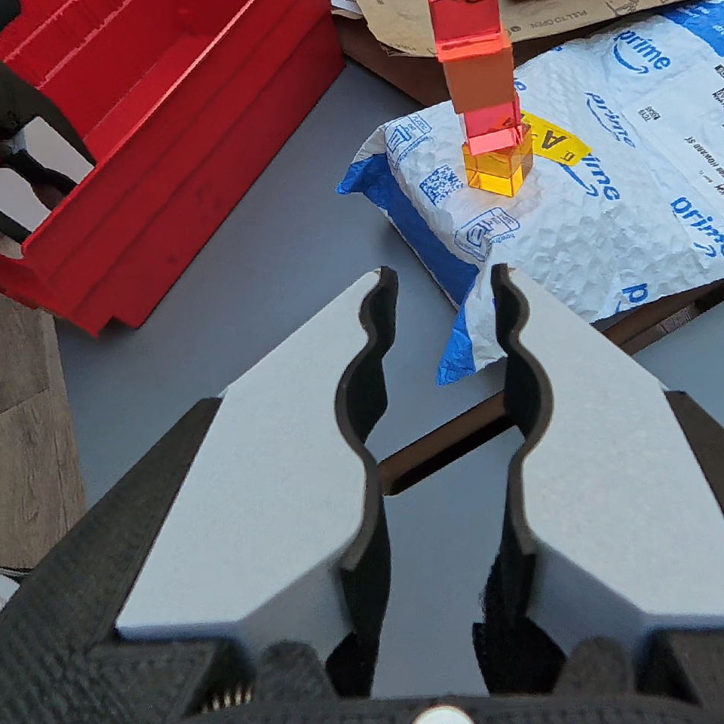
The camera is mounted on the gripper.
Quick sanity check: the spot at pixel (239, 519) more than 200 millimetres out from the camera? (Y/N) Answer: N.
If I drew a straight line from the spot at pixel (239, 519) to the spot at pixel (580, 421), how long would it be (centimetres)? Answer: 4.8
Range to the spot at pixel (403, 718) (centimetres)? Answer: 5.4
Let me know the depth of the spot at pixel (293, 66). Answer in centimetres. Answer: 43.7
